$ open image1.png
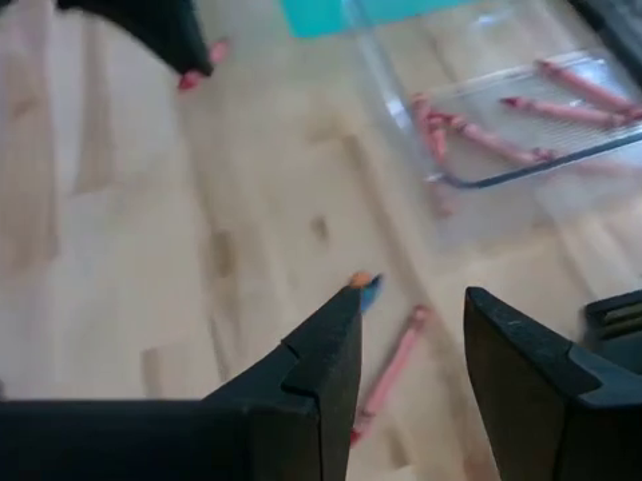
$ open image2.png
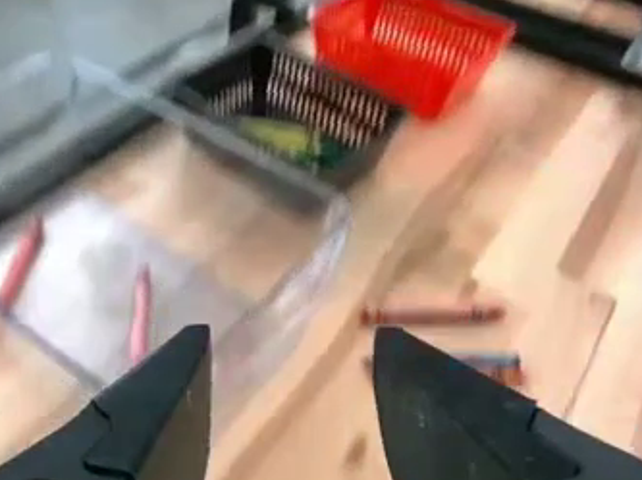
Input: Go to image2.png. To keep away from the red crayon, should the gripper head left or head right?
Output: Right.
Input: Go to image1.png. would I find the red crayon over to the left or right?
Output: Right.
